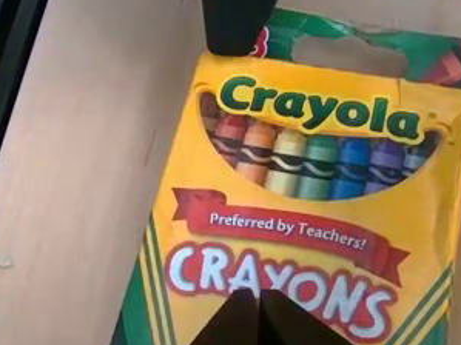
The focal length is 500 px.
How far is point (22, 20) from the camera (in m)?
0.154
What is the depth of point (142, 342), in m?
0.116
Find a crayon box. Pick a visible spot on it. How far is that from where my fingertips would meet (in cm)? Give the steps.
Where the fingertips would meet: pixel (265, 307), depth ≈ 10.9 cm
Crayon box: pixel (309, 204), depth ≈ 11.8 cm
Forward = object depth − fingertip depth = 11.8 − 10.9 = 0.9 cm
Right of the fingertips ≈ 1.1 cm
Down from the fingertips ≈ -2.3 cm
Straight-line distance = √(forward² + right² + down²) = √(0.9² + 1.1² + (-2.3)²) = 2.7 cm
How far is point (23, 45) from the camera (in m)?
0.151
